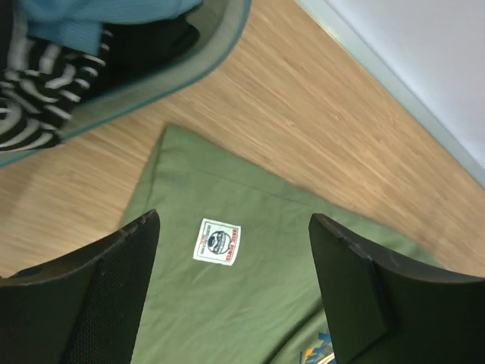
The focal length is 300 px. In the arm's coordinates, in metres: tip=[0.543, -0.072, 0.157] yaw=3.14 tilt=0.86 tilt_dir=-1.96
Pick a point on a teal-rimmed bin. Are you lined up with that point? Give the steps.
Teal-rimmed bin: pixel (175, 72)
Going straight down, the gripper lands at: (177, 190)
Offset right in the image ≈ -0.018 m
Offset up in the image ≈ 0.082 m
Image right, in the arm's axes = (cos(yaw), sin(yaw)) = (cos(3.14), sin(3.14)) = (-1.000, 0.002)
Image up, in the arm's axes = (-sin(yaw), cos(yaw)) = (-0.002, -1.000)
Move = offset right × image right + offset up × image up = -0.018 × (-1.000, 0.002) + 0.082 × (-0.002, -1.000) = (0.018, -0.082) m
Goal = tip + move = (0.543, -0.072) + (0.018, -0.082) = (0.561, -0.154) m
Distance to move = √(0.018² + (-0.082)²) = 0.084 m
Lined up (within 0.02 m)? 0.084 ≥ 0.02, so no
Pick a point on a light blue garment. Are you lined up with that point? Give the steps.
Light blue garment: pixel (92, 15)
Going straight down, the gripper lands at: (177, 190)
Offset right in the image ≈ -0.062 m
Offset up in the image ≈ 0.096 m
Image right, in the arm's axes = (cos(yaw), sin(yaw)) = (cos(3.14), sin(3.14)) = (-1.000, 0.002)
Image up, in the arm's axes = (-sin(yaw), cos(yaw)) = (-0.002, -1.000)
Move = offset right × image right + offset up × image up = -0.062 × (-1.000, 0.002) + 0.096 × (-0.002, -1.000) = (0.062, -0.096) m
Goal = tip + move = (0.543, -0.072) + (0.062, -0.096) = (0.605, -0.168) m
Distance to move = √(0.062² + (-0.096)²) = 0.114 m
Lined up (within 0.02 m)? 0.114 ≥ 0.02, so no
